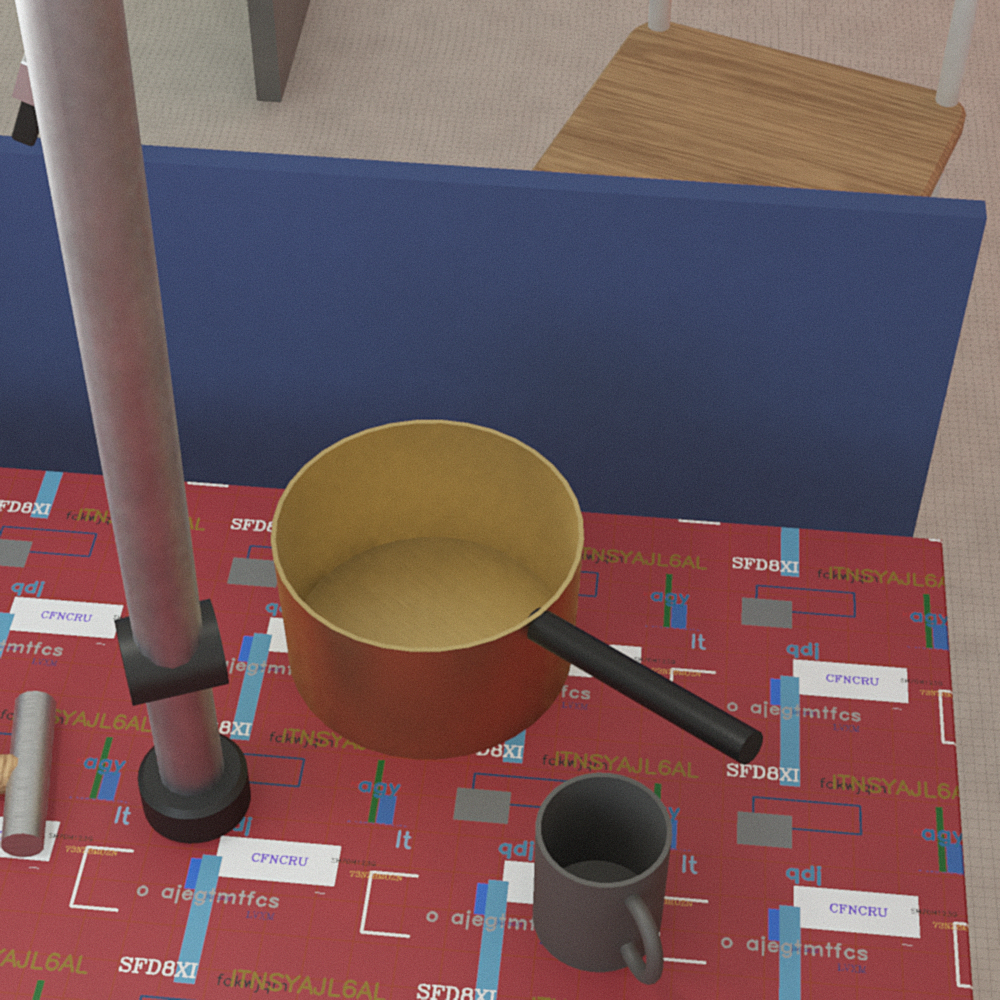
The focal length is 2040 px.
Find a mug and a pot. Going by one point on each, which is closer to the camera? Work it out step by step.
Mug: pixel (602, 849), depth ≈ 125.8 cm
Pot: pixel (444, 578), depth ≈ 142.4 cm
Compare the depths: 125.8 < 142.4
Closer: mug
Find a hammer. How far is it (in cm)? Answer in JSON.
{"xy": [27, 775], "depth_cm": 128.1}
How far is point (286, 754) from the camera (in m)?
1.326
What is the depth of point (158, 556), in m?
1.065
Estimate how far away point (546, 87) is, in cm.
329.7
